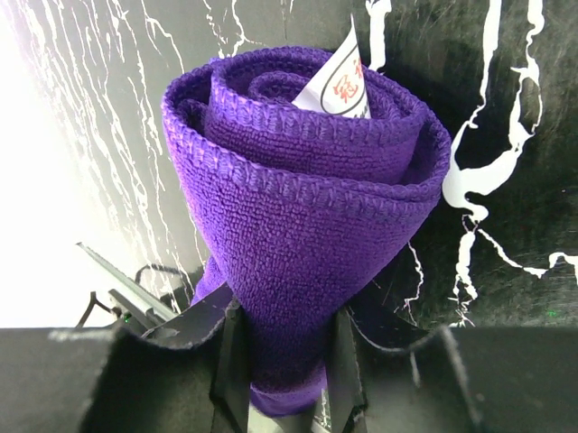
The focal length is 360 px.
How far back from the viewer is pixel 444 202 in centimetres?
12.2

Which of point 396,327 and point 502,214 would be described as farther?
point 502,214

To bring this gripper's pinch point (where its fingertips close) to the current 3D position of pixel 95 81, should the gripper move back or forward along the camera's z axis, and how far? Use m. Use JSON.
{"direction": "forward", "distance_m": 0.151}

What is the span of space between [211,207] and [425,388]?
0.05 meters

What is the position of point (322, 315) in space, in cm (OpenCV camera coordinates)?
(0.8, 2.5, 9.3)

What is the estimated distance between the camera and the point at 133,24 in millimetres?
223

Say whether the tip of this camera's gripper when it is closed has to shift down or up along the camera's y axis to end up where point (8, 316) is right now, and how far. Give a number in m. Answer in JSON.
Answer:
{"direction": "down", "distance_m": 0.156}

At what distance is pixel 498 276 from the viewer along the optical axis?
4.63 inches

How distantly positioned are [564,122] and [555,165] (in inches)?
0.46

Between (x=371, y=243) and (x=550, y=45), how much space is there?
6.9cm

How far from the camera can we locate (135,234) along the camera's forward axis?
0.37 metres

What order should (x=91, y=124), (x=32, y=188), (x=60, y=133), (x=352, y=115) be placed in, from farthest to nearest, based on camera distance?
1. (x=32, y=188)
2. (x=60, y=133)
3. (x=91, y=124)
4. (x=352, y=115)

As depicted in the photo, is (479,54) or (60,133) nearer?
(479,54)

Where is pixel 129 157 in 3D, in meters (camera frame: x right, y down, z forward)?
(-0.143, -0.055, 0.308)

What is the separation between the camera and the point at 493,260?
11.7cm

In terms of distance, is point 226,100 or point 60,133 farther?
point 60,133

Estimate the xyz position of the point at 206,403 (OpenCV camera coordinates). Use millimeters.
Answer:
(-15, 32, 61)

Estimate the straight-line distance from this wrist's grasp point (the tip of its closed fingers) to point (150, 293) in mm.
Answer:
321

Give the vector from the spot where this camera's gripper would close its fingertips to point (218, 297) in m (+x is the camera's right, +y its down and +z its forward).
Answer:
(-0.019, 0.002, -0.049)

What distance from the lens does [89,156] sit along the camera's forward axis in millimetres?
386

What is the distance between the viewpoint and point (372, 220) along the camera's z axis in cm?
7.2

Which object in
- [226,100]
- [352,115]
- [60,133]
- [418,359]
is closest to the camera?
[418,359]

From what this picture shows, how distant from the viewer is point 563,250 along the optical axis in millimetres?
101

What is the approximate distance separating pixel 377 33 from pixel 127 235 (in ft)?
1.17

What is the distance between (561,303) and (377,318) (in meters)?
0.07

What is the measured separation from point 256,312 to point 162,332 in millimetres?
26

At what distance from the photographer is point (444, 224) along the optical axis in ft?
0.41
